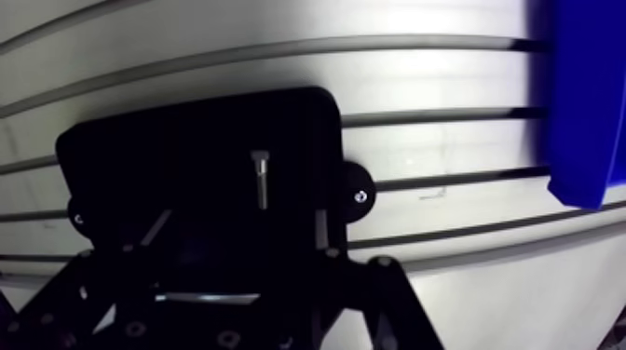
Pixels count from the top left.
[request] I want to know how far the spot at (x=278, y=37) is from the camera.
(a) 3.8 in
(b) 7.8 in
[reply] (b) 7.8 in
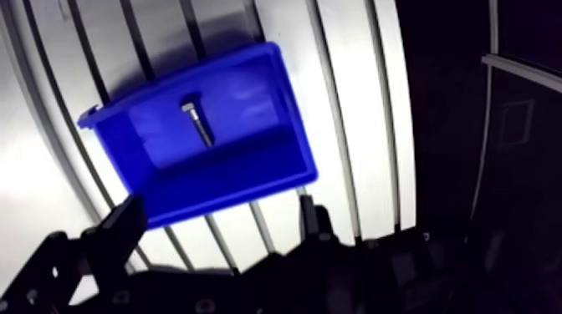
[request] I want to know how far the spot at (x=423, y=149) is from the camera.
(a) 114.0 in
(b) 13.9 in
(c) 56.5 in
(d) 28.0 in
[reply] (c) 56.5 in
